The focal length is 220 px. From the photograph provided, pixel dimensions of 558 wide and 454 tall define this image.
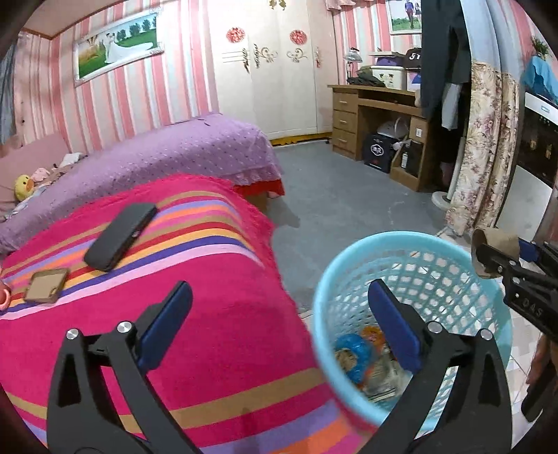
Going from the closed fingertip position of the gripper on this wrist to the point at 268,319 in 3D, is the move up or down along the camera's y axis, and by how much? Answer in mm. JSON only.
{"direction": "down", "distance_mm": 54}

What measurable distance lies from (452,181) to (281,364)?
1.569 metres

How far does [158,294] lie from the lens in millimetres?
196

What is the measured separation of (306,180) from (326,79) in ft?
5.458

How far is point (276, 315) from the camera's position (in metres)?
0.194

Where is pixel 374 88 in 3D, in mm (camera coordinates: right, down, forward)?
(778, -1087, 1390)

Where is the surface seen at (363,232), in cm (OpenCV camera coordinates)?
(43.7, 5.4, 106.1)

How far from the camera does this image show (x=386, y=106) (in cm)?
134.6

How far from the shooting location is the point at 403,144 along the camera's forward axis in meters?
1.448

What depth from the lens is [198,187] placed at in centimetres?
39.4

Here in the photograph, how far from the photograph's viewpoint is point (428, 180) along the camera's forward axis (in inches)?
53.21

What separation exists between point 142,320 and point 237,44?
8.346ft

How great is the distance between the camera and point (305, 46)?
194.0cm

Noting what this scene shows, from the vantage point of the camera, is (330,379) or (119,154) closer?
(330,379)

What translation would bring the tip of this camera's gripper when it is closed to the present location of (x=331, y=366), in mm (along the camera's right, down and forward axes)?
(40, 76, 5)

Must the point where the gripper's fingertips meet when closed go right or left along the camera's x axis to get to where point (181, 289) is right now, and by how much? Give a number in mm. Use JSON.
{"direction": "left", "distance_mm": 50}

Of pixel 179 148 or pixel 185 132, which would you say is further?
pixel 185 132

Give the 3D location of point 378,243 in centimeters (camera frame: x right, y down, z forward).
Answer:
(13.0, 2.8, 26.1)

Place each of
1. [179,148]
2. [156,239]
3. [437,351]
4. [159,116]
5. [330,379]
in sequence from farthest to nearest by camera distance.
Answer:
1. [159,116]
2. [179,148]
3. [156,239]
4. [330,379]
5. [437,351]

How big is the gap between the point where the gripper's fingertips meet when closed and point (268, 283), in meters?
0.127

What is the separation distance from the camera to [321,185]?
60.80 inches

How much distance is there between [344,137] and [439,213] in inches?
48.43

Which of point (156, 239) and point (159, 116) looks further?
point (159, 116)

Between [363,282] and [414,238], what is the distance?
0.312ft

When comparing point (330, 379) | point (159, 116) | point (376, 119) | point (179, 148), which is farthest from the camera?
point (159, 116)

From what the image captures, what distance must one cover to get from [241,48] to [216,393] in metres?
2.575

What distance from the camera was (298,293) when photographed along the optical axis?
0.791 meters
